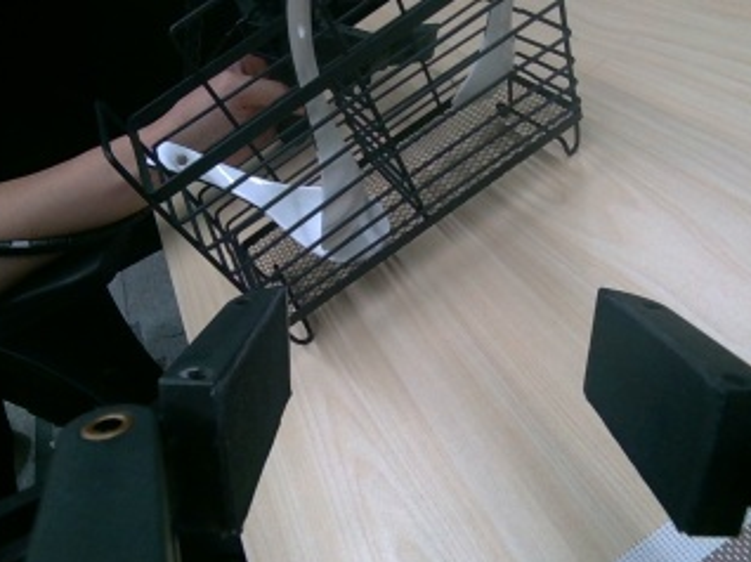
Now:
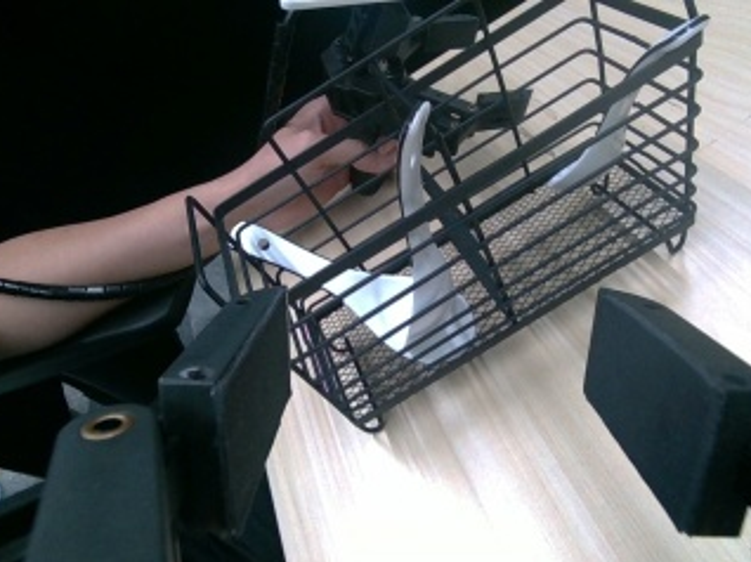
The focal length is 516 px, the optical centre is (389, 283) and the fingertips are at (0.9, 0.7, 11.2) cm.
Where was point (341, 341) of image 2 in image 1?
[266, 257]
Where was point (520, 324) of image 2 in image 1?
[430, 220]
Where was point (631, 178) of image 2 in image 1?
[525, 89]
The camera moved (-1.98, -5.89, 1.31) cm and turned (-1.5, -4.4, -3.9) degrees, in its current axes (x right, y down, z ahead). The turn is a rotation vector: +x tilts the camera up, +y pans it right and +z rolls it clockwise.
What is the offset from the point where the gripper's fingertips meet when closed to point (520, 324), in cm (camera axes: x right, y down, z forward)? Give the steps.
Match in image 1: (430, 220)
Lens distortion: small
Corrected for the turn = (430, 220) rotated by (1.5, 4.4, 3.9) degrees = (475, 210)
Shift in y = 210 - 324 = -114 px
Pixels from centre = 210 - 283 = -73 px
Depth = (focal length * move down - pixels from centre * move ahead) / shift = (516 * (-5.89) - (-73) * 1.31) / (-114) = (-3039.24 - (-95.63)) / (-114) = -2943.61 / (-114) = 25.8 cm
Right of the camera = (x - centre x) * depth / focal length = (520 - 389) * 25.8 / 516 = 6.6 cm
Down from the camera = (y - centre y) * depth / focal length = (324 - 283) * 25.8 / 516 = 2.0 cm
From the fingertips = (right, down, depth) - fingertips = (6.6, 2.0, 25.8) - (0.9, 0.7, 11.2) = (5.7, 1.3, 14.6) cm
Between the fingers? no
